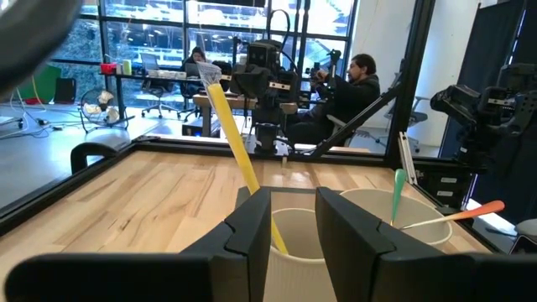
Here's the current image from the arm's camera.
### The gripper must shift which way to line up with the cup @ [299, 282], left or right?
right

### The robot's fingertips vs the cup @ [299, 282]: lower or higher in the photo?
higher

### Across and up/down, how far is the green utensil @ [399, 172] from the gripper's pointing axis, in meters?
right by 0.204 and down by 0.127

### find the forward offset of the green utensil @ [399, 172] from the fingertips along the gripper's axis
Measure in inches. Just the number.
12.5

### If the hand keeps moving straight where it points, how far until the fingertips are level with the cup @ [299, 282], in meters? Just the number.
0.079

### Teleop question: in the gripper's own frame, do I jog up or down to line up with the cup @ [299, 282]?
down

